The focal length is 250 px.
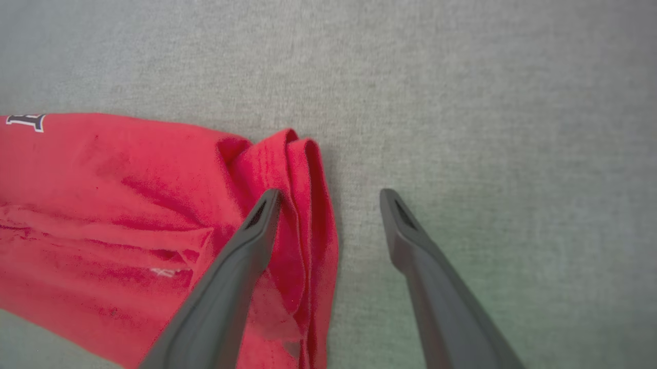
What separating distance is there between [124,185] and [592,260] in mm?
222

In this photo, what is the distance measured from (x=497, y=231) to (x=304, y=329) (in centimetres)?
9.0

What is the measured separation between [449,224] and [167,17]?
226 mm

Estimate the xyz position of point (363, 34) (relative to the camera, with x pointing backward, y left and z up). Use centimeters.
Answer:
(-13.0, -1.9, 7.7)

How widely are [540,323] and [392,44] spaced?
13.7 cm

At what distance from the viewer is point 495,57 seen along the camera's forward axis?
111 mm

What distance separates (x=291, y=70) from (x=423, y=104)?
72mm

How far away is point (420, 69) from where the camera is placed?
119 millimetres

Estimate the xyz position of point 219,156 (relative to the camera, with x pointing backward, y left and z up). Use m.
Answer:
(-0.121, 0.052, 0.012)

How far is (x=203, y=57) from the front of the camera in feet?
0.51

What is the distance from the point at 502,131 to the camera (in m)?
0.10

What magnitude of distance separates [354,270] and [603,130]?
11.7 centimetres

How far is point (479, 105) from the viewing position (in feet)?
0.36

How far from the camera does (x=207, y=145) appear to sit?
0.12m

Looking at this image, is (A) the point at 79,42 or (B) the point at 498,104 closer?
(B) the point at 498,104

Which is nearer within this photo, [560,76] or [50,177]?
[560,76]

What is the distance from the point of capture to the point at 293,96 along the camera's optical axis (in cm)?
13.2

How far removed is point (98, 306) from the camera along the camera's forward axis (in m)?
0.14

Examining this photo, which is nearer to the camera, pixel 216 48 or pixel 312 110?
pixel 312 110

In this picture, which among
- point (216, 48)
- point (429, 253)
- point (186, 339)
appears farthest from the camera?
point (216, 48)

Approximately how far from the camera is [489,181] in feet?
0.34

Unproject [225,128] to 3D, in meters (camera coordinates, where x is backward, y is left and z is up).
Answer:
(-0.139, 0.056, 0.029)

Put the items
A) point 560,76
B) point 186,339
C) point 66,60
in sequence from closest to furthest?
point 186,339 < point 560,76 < point 66,60
